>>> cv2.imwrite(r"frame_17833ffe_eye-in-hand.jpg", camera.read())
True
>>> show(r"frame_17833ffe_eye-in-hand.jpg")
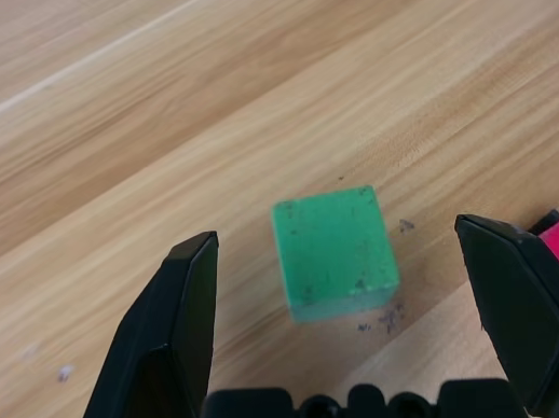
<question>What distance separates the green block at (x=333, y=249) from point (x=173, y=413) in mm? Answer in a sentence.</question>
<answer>From the green block at (x=333, y=249) to point (x=173, y=413) it is 83 millimeters.</answer>
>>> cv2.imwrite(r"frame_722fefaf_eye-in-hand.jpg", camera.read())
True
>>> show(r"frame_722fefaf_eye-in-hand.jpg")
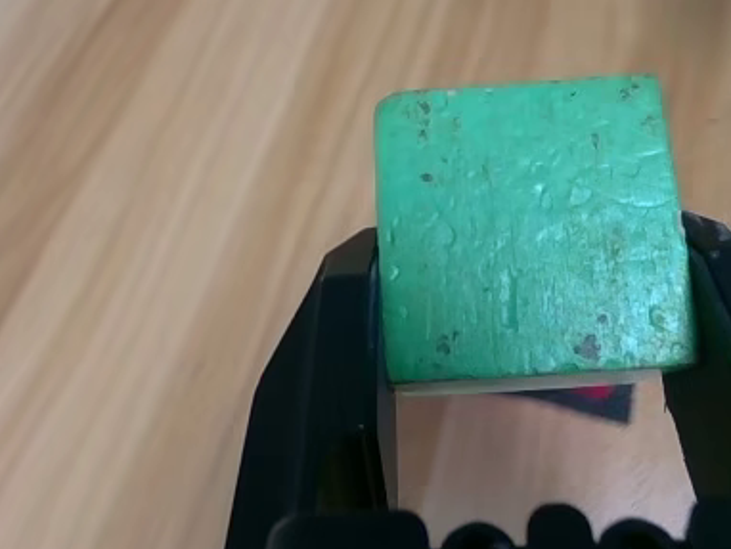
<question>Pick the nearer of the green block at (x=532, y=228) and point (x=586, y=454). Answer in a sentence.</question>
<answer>Measured from the camera, the closer of the green block at (x=532, y=228) and point (x=586, y=454) is the green block at (x=532, y=228).</answer>
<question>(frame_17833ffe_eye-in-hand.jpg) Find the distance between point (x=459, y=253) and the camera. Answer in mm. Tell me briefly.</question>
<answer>In camera coordinates, point (x=459, y=253) has a depth of 186 millimeters.</answer>
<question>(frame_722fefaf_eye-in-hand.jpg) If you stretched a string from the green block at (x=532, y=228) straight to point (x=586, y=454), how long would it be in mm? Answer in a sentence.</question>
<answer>The direct distance between the green block at (x=532, y=228) and point (x=586, y=454) works out to 120 millimeters.</answer>
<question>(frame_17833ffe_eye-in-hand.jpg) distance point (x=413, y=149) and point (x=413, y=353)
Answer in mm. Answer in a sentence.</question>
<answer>The segment joining point (x=413, y=149) and point (x=413, y=353) has a length of 98 millimeters.</answer>
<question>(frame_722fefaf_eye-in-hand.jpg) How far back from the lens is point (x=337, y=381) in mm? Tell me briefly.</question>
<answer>Looking through the camera, point (x=337, y=381) is about 89 millimeters away.</answer>
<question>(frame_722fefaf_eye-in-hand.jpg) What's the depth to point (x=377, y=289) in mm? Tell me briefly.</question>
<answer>Point (x=377, y=289) lies at roughly 104 millimeters from the camera.</answer>
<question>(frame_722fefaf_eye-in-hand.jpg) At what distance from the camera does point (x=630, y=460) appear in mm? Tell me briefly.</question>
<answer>The depth at point (x=630, y=460) is 198 millimeters.</answer>
